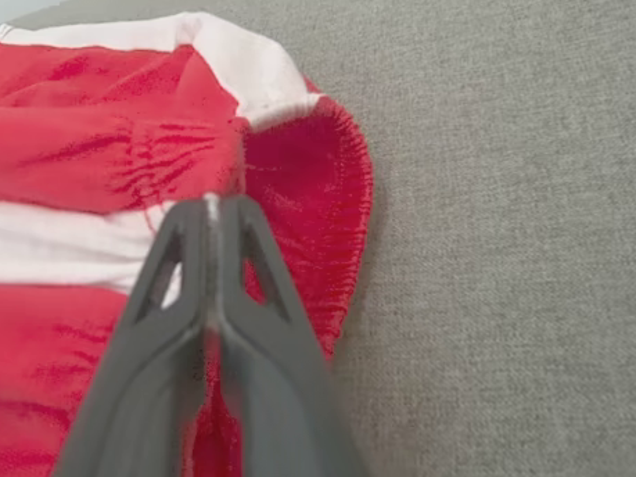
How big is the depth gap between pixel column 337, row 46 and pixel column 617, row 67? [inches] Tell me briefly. Something like 2.3 in.
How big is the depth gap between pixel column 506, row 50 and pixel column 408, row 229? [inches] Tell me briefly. Something like 1.4 in.
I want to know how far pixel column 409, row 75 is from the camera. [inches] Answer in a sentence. It's roughly 9.3 in from the lens.
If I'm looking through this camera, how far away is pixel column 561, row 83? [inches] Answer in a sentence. Its depth is about 8.2 in.
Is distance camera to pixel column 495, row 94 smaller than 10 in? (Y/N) Y
